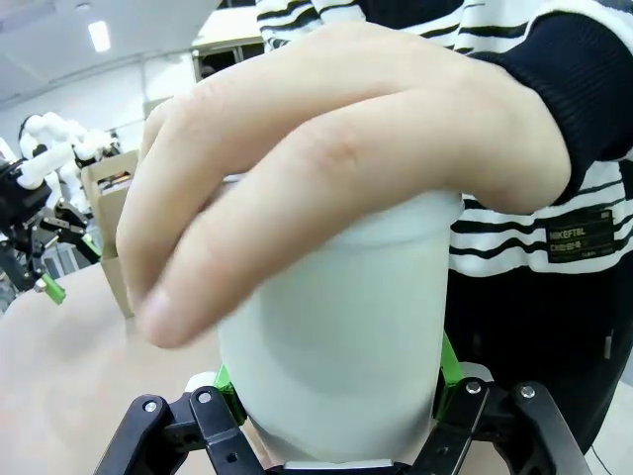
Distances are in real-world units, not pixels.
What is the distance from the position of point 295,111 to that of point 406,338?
0.202ft

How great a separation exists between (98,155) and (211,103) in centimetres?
226.2

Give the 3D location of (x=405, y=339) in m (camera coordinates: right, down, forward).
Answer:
(0.023, 0.024, 0.089)

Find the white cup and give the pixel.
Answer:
(336, 336)

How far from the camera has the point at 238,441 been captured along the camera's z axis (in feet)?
0.283

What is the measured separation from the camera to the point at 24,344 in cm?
43.5

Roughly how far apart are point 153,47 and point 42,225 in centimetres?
612.6

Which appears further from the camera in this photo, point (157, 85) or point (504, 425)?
point (157, 85)

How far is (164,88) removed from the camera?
5.638 metres

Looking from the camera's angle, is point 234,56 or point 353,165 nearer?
point 353,165

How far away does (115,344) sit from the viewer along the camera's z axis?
1.353 ft

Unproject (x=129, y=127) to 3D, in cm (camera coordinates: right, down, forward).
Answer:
(-331.6, -208.3, 552.9)

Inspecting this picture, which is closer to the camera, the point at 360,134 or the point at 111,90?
the point at 360,134

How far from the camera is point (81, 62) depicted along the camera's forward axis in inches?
165.81

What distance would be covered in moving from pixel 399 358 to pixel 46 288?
0.422 meters

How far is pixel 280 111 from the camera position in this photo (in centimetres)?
7.4

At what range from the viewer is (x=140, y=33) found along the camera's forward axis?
394.2cm

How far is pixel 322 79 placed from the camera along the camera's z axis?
2.95 inches
